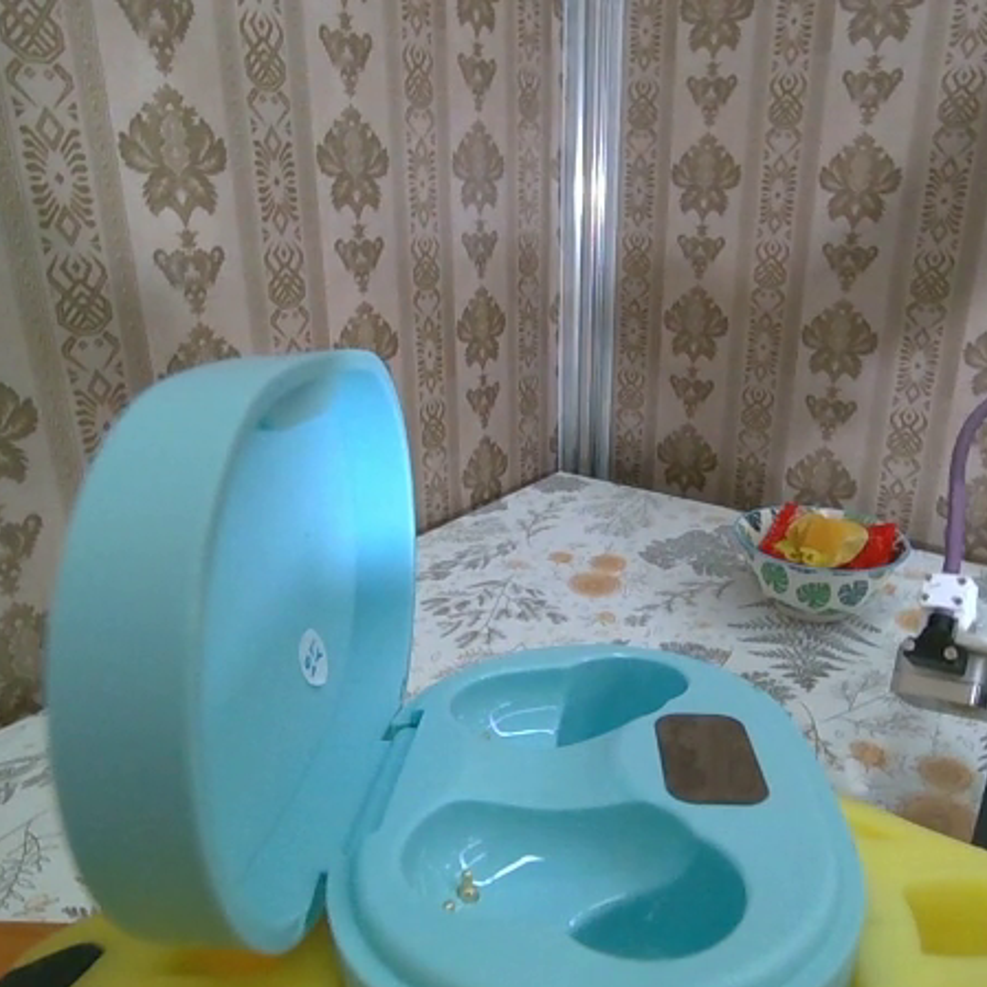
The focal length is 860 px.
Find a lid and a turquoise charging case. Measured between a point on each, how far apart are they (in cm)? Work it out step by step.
Lid: at (229, 636), depth ≈ 6.3 cm
Turquoise charging case: at (581, 847), depth ≈ 6.8 cm
Gap across the image ≈ 3.1 cm
Depth gap = 6.8 - 6.3 = 0.5 cm
Straight-line distance = √(gap across the image² + depth gap²) = √(3.1² + 0.5²) = 3.1 cm
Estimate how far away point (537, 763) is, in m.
0.075
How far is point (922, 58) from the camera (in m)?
0.666
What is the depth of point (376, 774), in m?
0.076
